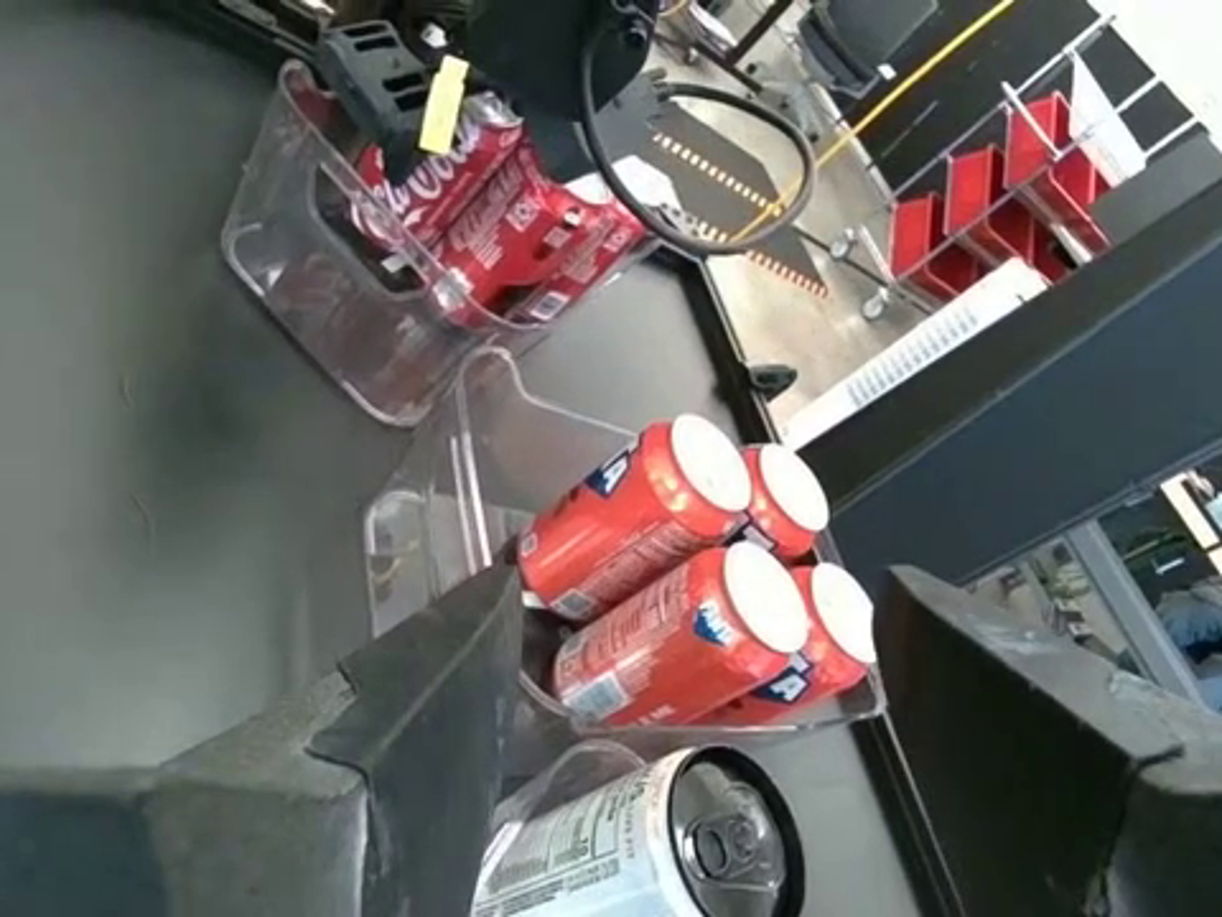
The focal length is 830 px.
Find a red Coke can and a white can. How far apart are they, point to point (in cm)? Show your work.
Red Coke can: at (836, 661), depth ≈ 39.4 cm
White can: at (670, 844), depth ≈ 21.8 cm
Difference in the image plane ≈ 9.0 cm
Depth difference = 39.4 − 21.8 = 17.6 cm
Distance = √(difference in the image plane² + depth difference²) = √(9.0² + 17.6²) = 19.8 cm
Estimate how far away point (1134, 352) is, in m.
1.279
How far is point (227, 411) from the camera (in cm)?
38.9
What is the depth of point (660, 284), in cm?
79.8
